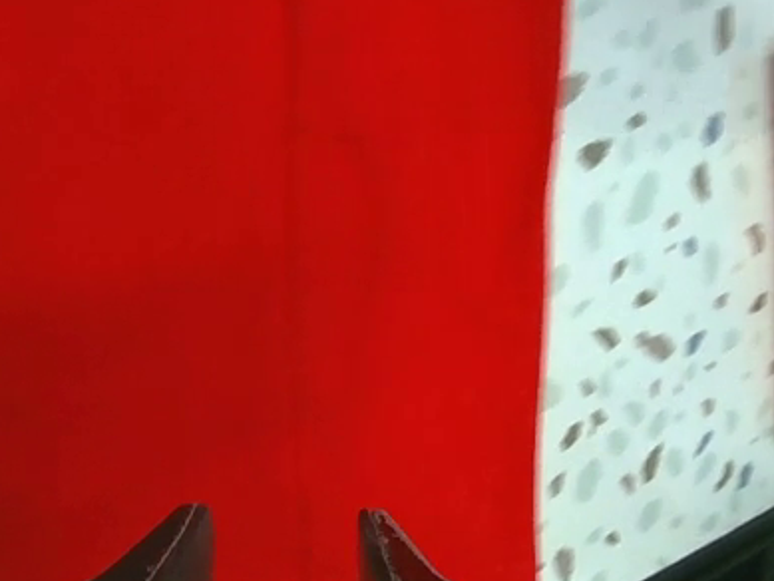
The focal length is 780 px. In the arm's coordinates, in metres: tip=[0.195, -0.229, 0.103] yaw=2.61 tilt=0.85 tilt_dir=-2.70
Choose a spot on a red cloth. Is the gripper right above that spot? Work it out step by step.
Red cloth: pixel (235, 148)
Spot straight below the gripper: (118, 429)
Offset right in the image ≈ 0.039 m
Offset up in the image ≈ 0.082 m
Image right, in the arm's axes = (cos(yaw), sin(yaw)) = (cos(2.61), sin(2.61)) = (-0.862, 0.507)
Image up, in the arm's axes = (-sin(yaw), cos(yaw)) = (-0.507, -0.862)
Move = offset right × image right + offset up × image up = 0.039 × (-0.862, 0.507) + 0.082 × (-0.507, -0.862) = (-0.075, -0.051) m
New position = tip + move = (0.195, -0.229) + (-0.075, -0.051) = (0.120, -0.280) m
Length of the move = √((-0.075)² + (-0.051)²) = 0.091 m
Lined up (within 0.02 m)? 0.091 ≥ 0.02, so no
